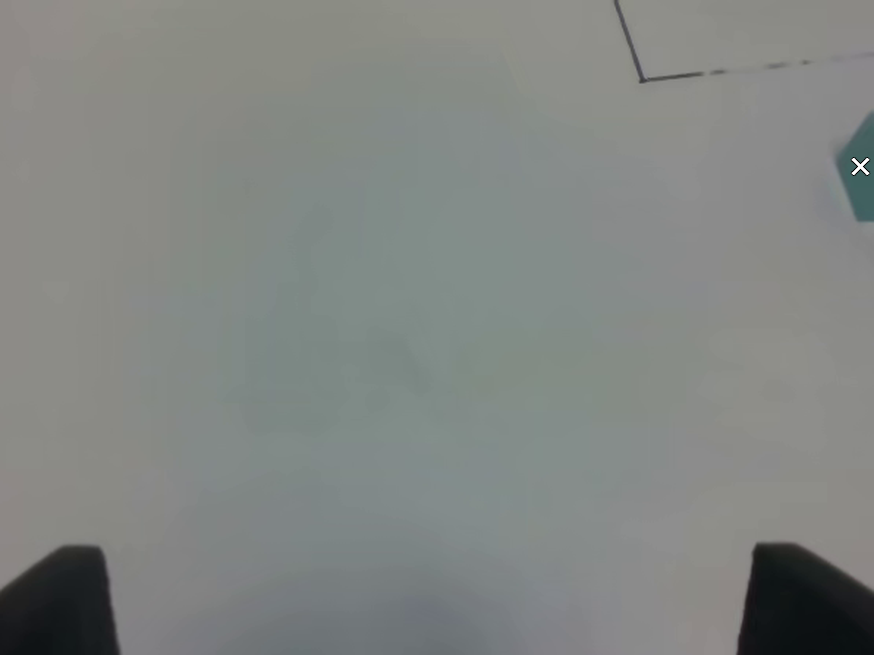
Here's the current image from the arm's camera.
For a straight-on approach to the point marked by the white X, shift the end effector 27 cm to the right and 1 cm up.
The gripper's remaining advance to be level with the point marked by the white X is 34 cm.
